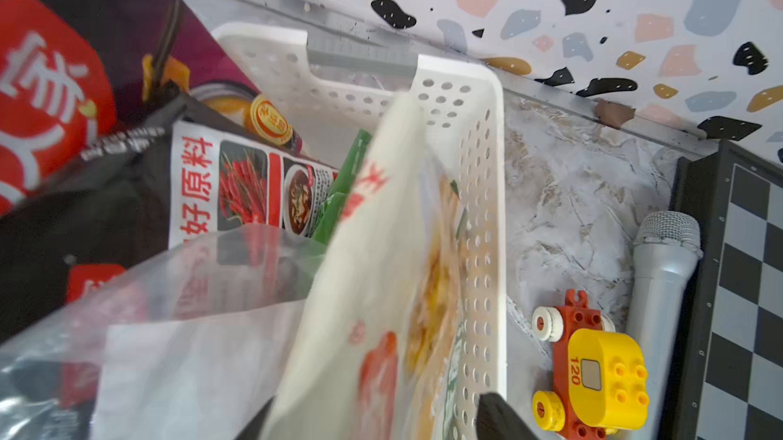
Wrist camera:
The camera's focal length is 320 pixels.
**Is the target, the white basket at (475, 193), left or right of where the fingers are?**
From what I can see, right.

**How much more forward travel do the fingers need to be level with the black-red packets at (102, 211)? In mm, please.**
37 mm in the pointing direction.

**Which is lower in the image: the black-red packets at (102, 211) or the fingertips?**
In the image, the fingertips appear lower than the black-red packets at (102, 211).

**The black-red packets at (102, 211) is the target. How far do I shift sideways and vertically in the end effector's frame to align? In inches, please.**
It's 3.9 in to the left and 1.7 in up.

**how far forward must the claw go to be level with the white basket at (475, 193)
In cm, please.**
The white basket at (475, 193) is 17.5 cm ahead.

